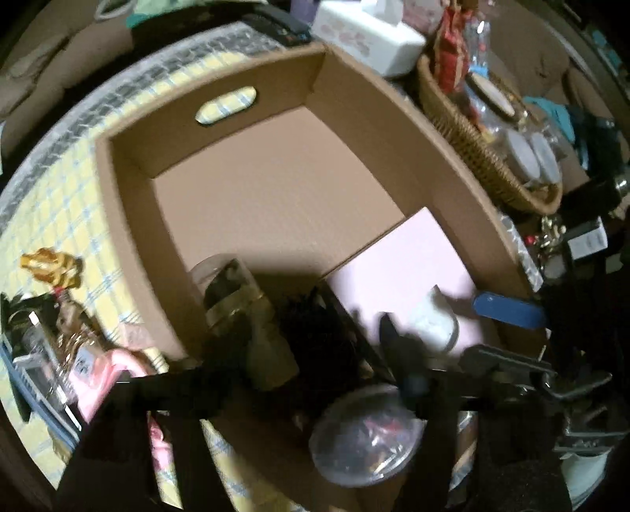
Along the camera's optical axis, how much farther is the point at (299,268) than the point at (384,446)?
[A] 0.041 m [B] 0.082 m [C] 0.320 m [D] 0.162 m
B
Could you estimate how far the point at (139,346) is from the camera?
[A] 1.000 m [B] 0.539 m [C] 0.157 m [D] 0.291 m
C
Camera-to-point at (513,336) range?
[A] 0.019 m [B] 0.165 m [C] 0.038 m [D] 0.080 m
B
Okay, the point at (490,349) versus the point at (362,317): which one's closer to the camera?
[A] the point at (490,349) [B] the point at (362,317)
A
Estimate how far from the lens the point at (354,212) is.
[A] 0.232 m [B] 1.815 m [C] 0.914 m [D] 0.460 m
A
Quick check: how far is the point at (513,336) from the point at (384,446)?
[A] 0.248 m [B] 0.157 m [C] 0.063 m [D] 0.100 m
B
